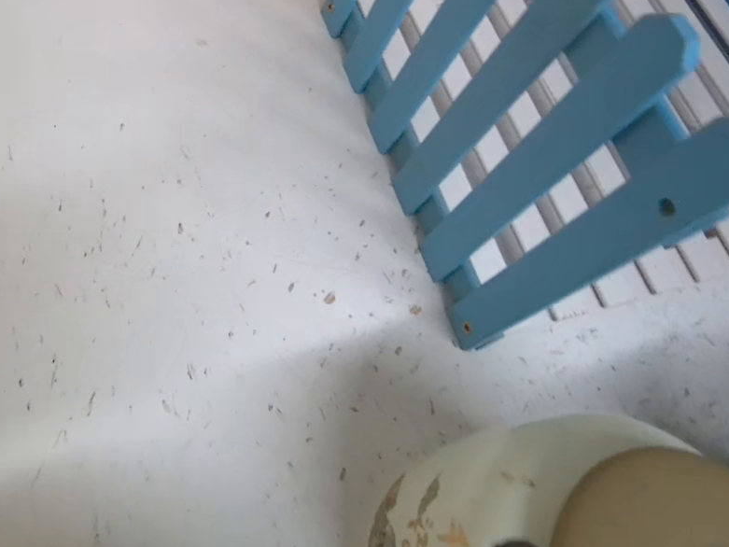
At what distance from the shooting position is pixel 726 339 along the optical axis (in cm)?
40.9

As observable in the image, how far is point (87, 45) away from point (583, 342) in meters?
0.303

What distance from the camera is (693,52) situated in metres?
0.208

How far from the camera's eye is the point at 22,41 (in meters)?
0.300

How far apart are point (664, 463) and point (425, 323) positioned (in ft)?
0.420

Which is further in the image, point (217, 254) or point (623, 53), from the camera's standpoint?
point (217, 254)

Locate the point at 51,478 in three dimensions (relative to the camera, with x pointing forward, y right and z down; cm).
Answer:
(24.1, -12.9, 8.1)

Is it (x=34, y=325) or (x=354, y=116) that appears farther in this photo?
(x=354, y=116)

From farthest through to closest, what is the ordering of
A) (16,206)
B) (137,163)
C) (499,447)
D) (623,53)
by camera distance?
1. (137,163)
2. (16,206)
3. (499,447)
4. (623,53)

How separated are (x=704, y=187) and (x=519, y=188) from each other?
7.4 centimetres

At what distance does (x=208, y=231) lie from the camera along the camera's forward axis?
307 millimetres

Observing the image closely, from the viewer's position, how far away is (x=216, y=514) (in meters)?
0.266

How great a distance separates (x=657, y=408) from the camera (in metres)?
0.374

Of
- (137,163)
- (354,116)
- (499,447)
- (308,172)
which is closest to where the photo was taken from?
(499,447)

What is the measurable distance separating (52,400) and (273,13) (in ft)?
0.814

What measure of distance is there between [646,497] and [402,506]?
0.278 feet

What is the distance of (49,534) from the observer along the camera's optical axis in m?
0.235

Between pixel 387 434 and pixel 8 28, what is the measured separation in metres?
0.280

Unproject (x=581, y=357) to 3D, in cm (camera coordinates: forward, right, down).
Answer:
(36.7, 10.2, 3.8)

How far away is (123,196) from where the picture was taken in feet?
0.965

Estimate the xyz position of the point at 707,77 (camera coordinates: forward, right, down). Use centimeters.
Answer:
(46.2, 20.4, -11.9)

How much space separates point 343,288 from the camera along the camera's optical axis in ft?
1.070

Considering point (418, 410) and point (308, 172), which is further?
point (308, 172)
